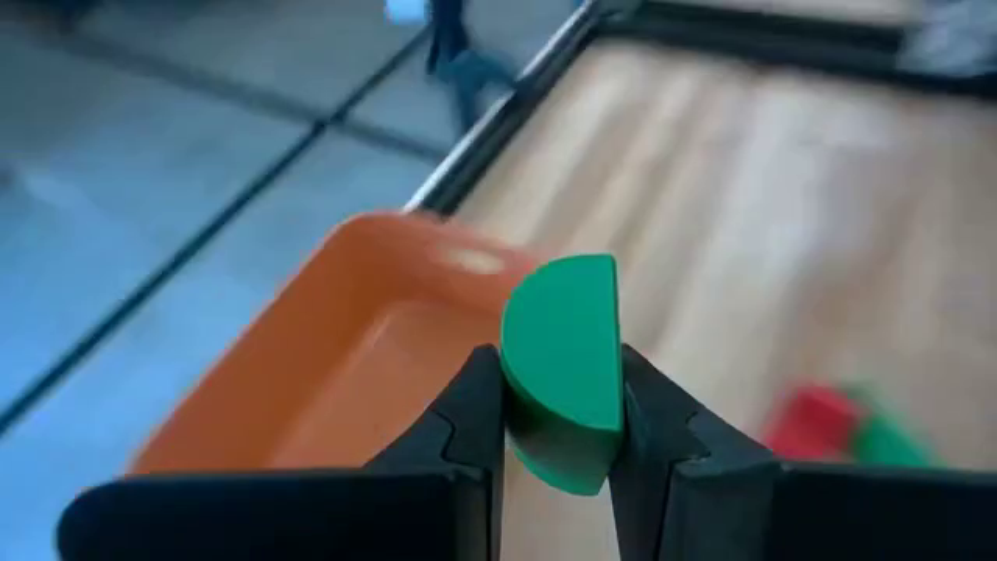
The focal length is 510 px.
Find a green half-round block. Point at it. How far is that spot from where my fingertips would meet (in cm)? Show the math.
Where the fingertips would meet: at (548, 373), depth ≈ 11.0 cm
Green half-round block: at (558, 318), depth ≈ 9.8 cm
Ahead = object depth - fingertip depth = 9.8 - 11.0 = -1.2 cm
Right of the fingertips ≈ 0.1 cm
Down from the fingertips ≈ -1.3 cm
Distance = √(ahead² + right² + down²) = √((-1.2)² + 0.1² + (-1.3)²) = 1.8 cm
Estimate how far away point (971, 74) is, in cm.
38.9
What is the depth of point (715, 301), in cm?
31.2
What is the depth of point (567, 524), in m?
0.253
